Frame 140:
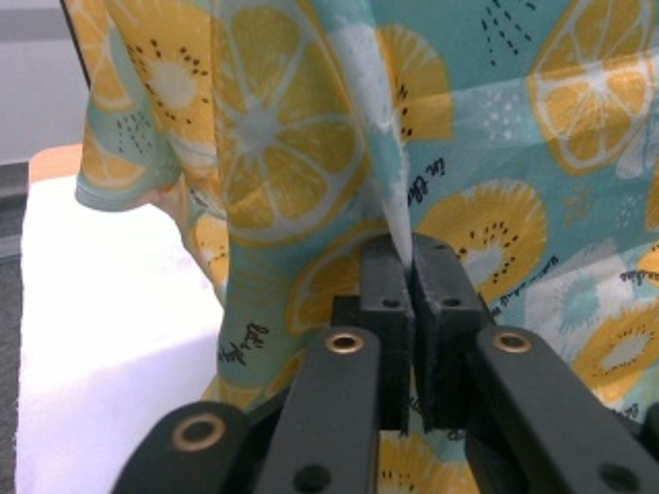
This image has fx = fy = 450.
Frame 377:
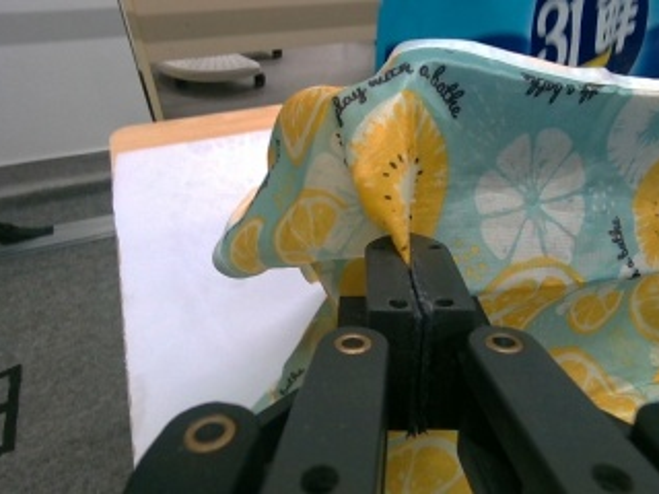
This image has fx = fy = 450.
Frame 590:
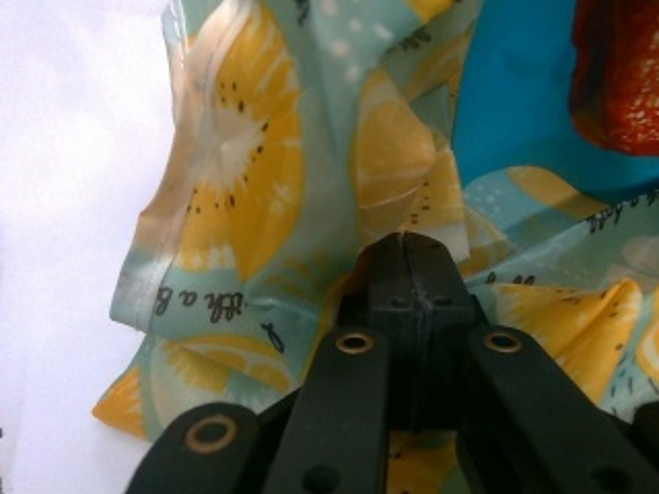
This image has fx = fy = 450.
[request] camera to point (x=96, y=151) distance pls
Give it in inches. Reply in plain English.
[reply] Approximately 5.6 inches.
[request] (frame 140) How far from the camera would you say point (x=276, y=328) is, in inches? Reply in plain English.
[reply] 4.8 inches from the camera.
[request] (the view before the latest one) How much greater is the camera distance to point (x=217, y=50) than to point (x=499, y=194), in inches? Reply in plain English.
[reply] About 50.5 inches further away.
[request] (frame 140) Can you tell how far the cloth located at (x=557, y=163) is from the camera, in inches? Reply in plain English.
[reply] Roughly 5.2 inches.
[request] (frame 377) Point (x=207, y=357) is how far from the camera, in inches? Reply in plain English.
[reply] Maybe 11.2 inches.
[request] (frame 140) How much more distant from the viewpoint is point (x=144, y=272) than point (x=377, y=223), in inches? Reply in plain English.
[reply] Something like 9.4 inches.
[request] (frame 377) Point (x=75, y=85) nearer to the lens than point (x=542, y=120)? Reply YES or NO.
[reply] NO.
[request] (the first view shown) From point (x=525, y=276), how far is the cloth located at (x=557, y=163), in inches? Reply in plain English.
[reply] Approximately 1.5 inches.
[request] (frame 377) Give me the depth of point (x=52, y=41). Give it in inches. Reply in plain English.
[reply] Around 47.8 inches.
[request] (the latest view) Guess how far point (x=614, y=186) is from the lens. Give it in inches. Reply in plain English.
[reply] Its depth is about 3.8 inches.
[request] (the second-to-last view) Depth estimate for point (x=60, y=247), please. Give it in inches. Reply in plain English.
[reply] Estimated at 48.5 inches.
